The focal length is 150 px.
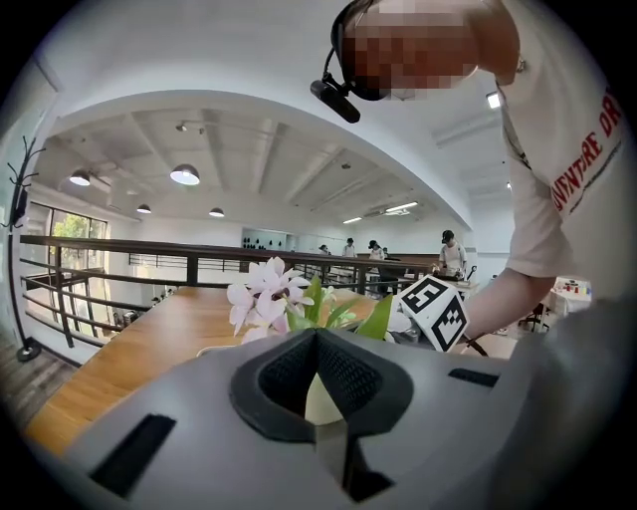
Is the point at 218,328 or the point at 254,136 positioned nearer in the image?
the point at 218,328

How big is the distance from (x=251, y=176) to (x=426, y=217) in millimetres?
6387

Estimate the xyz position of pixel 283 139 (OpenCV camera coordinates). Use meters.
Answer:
(-0.795, -2.718, 2.988)

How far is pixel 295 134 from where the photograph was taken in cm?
281.4

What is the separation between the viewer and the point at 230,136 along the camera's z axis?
2701mm

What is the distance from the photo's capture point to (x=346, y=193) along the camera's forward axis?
5.01m

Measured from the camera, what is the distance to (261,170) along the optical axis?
415.7 centimetres

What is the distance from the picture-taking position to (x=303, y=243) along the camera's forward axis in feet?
19.49

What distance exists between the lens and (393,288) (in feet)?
7.94

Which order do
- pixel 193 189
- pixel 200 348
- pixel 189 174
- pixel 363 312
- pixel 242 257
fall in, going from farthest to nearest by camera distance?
pixel 193 189
pixel 189 174
pixel 242 257
pixel 363 312
pixel 200 348

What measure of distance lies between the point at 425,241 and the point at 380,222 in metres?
1.93

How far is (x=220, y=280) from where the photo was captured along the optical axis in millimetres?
5402

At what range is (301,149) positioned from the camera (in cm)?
334.4

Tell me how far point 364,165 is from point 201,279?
269.97 inches

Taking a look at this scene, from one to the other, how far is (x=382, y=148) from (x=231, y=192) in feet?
19.36

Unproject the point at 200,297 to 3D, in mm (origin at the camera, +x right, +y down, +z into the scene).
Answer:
(-480, 174, 518)

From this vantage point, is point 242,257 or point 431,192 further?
point 431,192

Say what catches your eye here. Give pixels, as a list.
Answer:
- pot [321,398]
